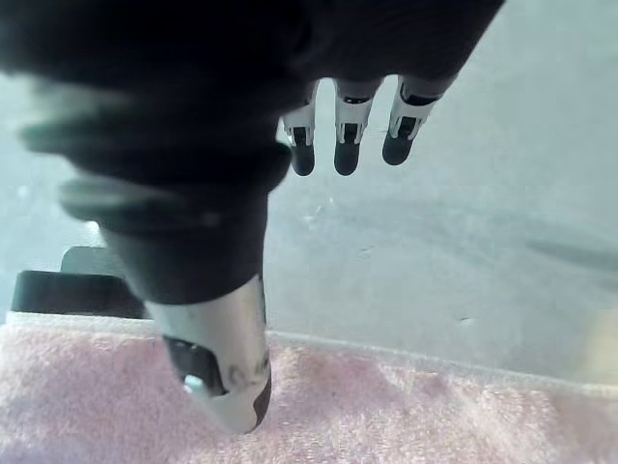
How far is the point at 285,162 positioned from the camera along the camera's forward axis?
6.4 cm

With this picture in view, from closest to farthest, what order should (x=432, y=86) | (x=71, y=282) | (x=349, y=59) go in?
1. (x=349, y=59)
2. (x=432, y=86)
3. (x=71, y=282)

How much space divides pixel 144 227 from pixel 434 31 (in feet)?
0.209

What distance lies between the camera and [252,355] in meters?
0.076

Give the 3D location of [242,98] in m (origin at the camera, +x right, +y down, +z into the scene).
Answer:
(-0.009, -0.022, 0.045)

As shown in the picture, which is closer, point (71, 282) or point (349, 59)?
point (349, 59)

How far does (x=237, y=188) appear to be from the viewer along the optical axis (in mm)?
53

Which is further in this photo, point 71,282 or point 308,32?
point 71,282

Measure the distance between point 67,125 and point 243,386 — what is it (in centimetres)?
7.0

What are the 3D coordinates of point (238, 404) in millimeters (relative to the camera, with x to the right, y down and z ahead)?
(-19, 49, 89)

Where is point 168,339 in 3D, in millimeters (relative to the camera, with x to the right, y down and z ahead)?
(-31, 23, 68)

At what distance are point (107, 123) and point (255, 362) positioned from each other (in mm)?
63

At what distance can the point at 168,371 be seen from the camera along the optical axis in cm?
16.0

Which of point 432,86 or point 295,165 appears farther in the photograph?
point 295,165

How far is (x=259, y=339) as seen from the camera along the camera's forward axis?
77 millimetres

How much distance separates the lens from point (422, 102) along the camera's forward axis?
12.0 centimetres

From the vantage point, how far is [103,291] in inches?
7.90

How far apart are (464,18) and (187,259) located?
71 millimetres

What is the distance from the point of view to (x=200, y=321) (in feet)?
0.210

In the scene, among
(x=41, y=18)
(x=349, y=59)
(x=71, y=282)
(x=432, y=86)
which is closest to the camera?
(x=41, y=18)

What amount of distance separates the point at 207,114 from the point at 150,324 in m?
0.164

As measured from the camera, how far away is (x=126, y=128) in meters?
0.042

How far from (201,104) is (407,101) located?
0.336 ft
